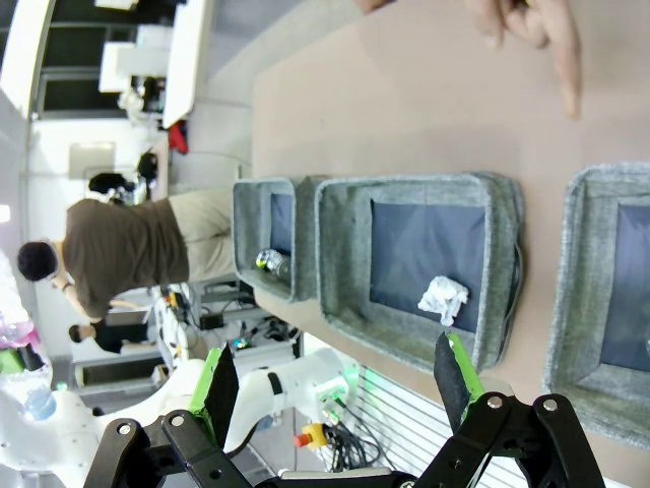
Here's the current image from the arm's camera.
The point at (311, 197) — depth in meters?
0.62 metres.
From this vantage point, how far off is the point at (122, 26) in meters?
4.37 metres.
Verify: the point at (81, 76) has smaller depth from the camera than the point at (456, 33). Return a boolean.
False
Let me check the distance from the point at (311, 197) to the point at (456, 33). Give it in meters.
0.35 metres.
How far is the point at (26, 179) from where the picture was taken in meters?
4.41 metres.
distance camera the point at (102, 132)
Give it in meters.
4.93 metres.
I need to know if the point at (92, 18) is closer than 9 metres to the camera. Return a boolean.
True
